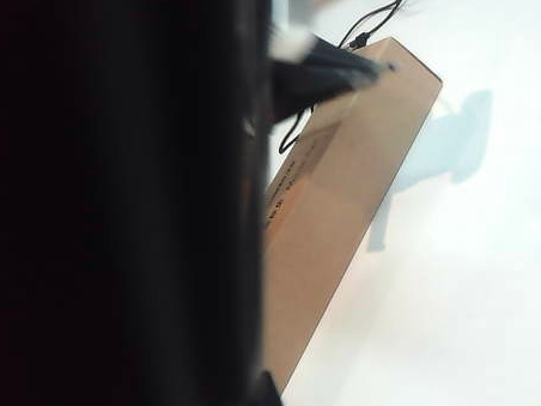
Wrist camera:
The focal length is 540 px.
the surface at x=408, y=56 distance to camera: 45.0 cm
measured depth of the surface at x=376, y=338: 35.9 cm
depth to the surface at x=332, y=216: 42.4 cm
